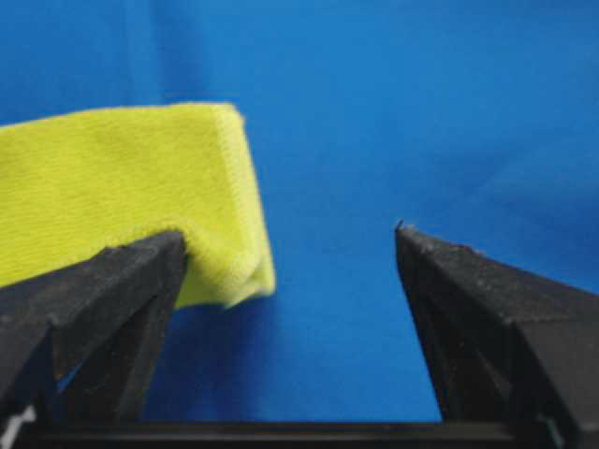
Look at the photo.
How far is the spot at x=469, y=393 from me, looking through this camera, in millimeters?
That's 125 mm.
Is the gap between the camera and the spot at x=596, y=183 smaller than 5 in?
nope
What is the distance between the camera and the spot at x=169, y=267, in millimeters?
Close to 146 mm.
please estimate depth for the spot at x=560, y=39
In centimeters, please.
About 28.0 cm from the camera.
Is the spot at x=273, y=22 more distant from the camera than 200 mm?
yep
